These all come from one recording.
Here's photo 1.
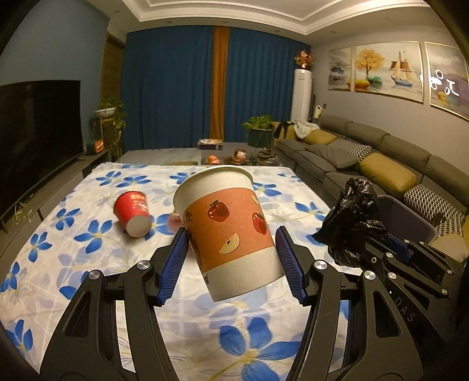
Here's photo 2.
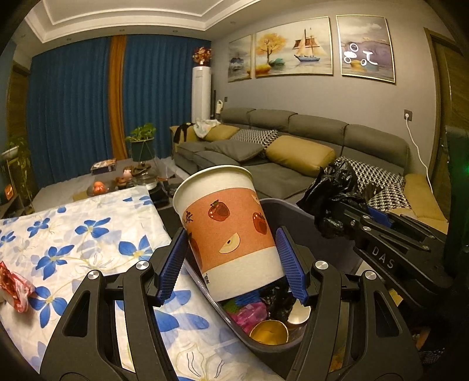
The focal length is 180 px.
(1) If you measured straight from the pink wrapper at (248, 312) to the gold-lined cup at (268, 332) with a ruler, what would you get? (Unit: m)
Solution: 0.06 metres
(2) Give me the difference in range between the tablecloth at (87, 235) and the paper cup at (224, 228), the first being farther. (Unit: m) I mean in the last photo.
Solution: 0.19 metres
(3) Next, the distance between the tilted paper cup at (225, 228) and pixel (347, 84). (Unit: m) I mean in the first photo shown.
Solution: 3.06 metres
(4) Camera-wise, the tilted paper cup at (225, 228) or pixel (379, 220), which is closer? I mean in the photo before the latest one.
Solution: the tilted paper cup at (225, 228)
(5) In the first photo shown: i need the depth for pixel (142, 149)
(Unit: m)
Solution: 3.07 metres
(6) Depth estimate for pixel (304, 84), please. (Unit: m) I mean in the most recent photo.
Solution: 1.68 metres
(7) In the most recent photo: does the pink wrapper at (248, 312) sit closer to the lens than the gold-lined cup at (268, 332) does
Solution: no
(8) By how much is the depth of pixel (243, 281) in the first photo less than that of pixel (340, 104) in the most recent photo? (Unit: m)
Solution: 1.35 metres
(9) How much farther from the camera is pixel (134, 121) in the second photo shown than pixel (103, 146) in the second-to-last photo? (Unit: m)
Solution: 0.94 metres
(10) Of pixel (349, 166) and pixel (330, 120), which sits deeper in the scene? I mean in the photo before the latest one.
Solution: pixel (330, 120)
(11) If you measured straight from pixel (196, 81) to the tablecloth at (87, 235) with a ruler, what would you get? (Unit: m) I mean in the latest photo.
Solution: 3.18 metres
